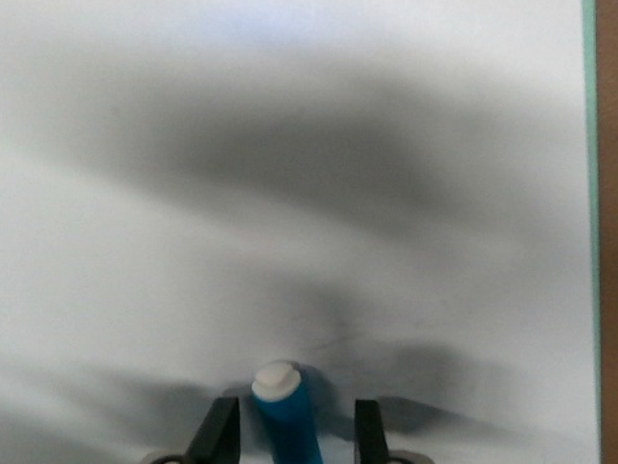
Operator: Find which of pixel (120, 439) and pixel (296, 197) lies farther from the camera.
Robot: pixel (120, 439)
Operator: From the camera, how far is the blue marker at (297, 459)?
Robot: roughly 6.0 inches
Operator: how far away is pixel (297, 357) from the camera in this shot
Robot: roughly 6.2 inches
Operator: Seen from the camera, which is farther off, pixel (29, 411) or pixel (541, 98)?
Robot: pixel (29, 411)
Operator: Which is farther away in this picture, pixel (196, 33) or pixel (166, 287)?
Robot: pixel (166, 287)
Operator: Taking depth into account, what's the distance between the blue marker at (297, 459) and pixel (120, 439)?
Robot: roughly 2.5 inches
